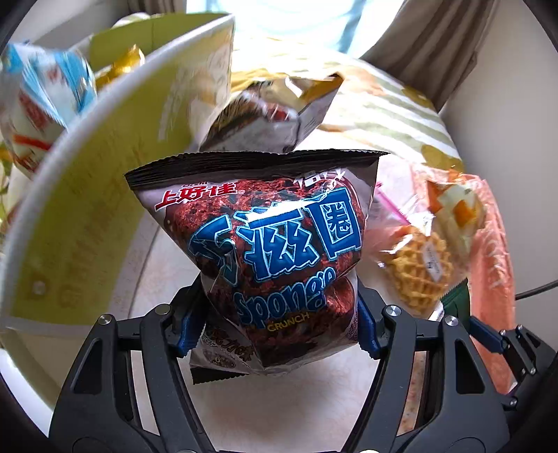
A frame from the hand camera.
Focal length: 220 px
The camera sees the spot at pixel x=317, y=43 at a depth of 102.6 cm.
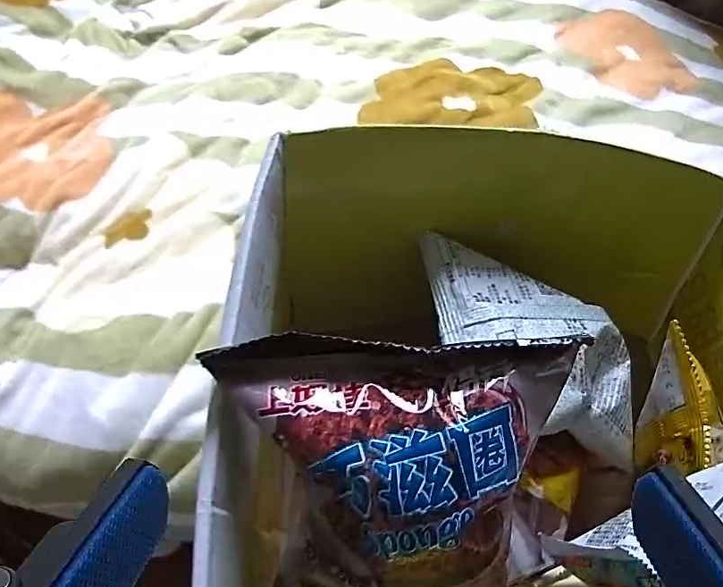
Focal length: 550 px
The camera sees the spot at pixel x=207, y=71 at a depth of 74.5 cm.
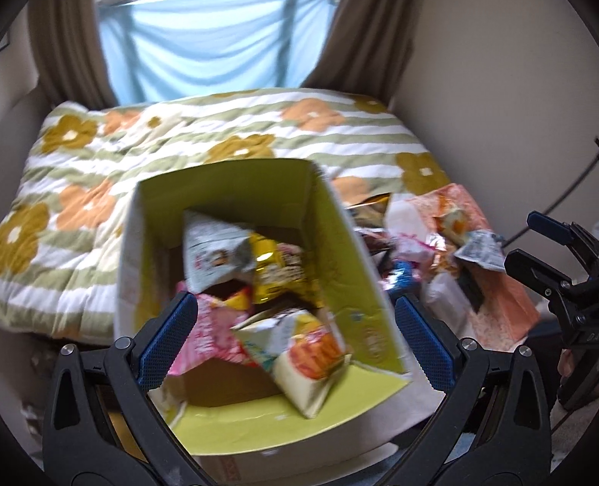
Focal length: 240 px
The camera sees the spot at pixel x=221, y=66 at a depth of 102.0 cm.
